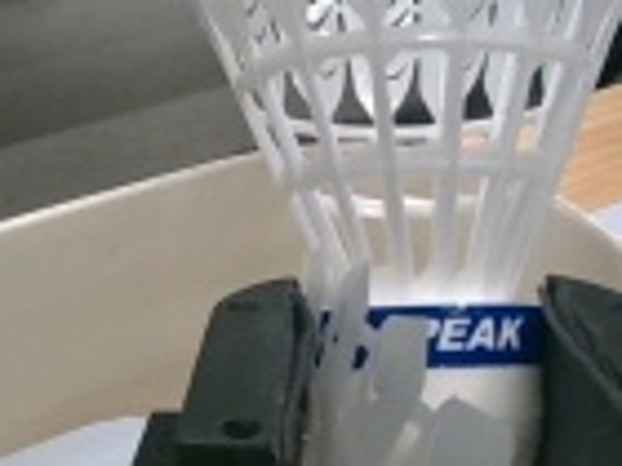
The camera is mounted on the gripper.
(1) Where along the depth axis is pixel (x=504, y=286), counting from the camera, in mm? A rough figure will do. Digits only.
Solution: 104
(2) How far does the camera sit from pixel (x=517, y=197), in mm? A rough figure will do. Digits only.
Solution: 99
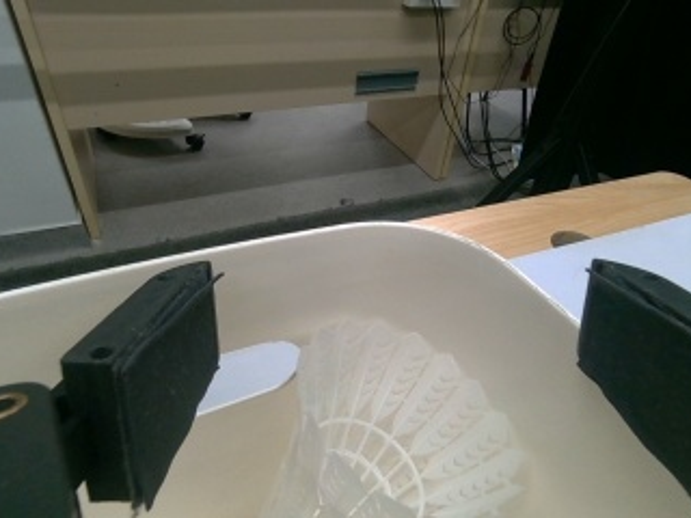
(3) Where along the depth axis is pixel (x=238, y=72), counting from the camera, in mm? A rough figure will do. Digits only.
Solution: 1233
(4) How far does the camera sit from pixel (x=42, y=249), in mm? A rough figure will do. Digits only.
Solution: 1244
